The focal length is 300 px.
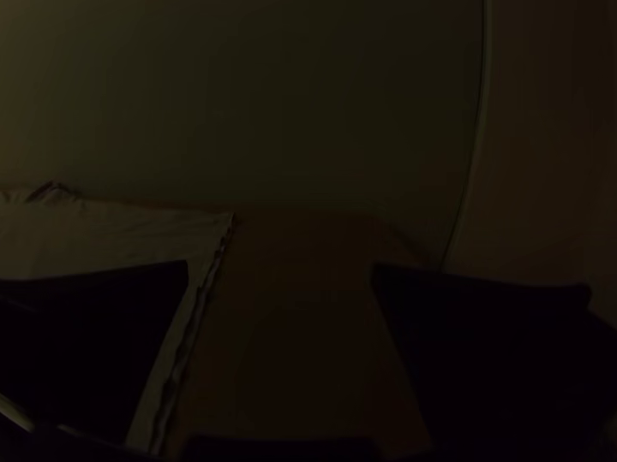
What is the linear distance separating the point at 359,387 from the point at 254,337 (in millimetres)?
104

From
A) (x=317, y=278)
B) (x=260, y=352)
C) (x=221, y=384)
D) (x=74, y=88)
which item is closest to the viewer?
(x=221, y=384)

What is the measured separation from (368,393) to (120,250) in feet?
1.116

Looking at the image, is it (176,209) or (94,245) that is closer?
(94,245)

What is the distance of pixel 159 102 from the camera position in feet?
1.566

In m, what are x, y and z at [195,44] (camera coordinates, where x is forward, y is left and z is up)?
(0.444, 0.209, 0.352)

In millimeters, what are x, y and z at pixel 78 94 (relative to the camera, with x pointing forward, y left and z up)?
(428, 482, 276)

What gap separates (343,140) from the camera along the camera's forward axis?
57.5 centimetres

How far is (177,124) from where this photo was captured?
1.648 feet

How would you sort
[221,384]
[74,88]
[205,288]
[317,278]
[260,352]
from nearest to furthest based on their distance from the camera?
1. [221,384]
2. [260,352]
3. [205,288]
4. [317,278]
5. [74,88]

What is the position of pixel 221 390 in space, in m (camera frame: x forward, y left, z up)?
(0.194, 0.062, -0.124)

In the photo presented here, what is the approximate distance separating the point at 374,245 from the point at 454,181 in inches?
14.11

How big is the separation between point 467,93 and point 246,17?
529mm

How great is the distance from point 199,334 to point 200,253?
0.486 feet

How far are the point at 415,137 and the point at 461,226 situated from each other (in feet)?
0.936

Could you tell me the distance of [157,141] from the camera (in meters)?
0.508

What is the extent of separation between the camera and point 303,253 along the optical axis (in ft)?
1.361

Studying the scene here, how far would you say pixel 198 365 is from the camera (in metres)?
0.211

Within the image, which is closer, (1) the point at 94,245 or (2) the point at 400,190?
(1) the point at 94,245

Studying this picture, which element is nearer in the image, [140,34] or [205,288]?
[205,288]

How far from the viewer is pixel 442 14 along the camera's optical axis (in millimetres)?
487

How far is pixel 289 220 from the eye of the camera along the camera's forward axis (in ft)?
1.702

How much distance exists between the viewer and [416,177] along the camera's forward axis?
2.099ft
